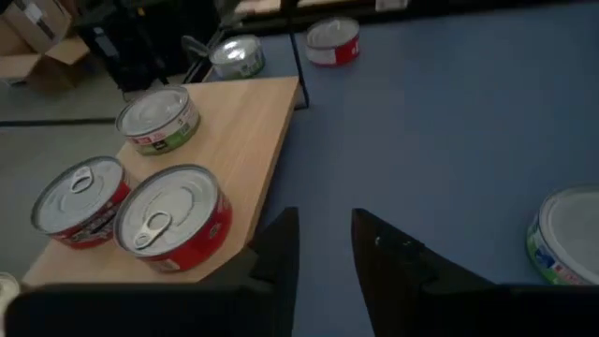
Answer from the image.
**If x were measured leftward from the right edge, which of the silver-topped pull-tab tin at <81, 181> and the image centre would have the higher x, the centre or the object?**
the object

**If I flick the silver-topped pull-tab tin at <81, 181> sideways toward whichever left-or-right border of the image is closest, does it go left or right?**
left

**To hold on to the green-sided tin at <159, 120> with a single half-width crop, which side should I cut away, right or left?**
right

